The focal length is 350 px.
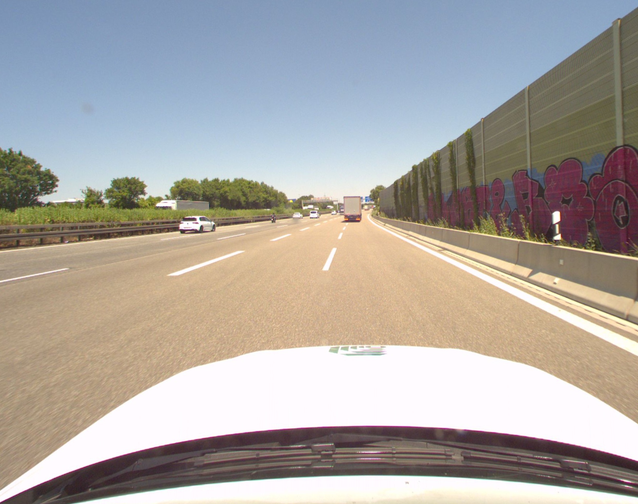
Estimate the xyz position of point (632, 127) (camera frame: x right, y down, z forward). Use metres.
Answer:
(6.52, -2.53, 6.45)

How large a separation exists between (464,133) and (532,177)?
705 cm

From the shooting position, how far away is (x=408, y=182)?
34.0 m

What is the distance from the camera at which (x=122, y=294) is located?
7668 mm

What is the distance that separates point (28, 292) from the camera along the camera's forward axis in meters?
8.23

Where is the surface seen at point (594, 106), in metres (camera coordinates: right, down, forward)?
(6.64, -3.43, 7.52)

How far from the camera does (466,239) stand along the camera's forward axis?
11804 mm

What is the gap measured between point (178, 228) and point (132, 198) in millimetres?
43389

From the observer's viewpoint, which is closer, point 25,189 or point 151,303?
point 151,303

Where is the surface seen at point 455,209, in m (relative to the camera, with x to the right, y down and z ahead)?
(7.88, -2.42, 19.31)

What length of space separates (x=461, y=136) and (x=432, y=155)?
5.78m

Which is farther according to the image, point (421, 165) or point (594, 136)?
point (421, 165)

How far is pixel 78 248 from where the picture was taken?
1873 cm

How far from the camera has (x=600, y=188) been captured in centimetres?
759

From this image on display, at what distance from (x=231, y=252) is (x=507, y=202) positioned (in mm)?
11301

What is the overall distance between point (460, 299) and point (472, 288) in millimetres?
971

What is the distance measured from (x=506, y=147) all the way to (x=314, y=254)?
27.1 ft

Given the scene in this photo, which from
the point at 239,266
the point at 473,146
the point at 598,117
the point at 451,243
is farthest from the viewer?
the point at 473,146

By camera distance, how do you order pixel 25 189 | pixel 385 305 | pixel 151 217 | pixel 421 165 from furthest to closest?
pixel 25 189 → pixel 151 217 → pixel 421 165 → pixel 385 305

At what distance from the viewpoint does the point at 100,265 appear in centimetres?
1228

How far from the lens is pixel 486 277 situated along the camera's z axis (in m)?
7.91

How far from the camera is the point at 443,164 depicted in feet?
69.7

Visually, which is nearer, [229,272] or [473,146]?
[229,272]
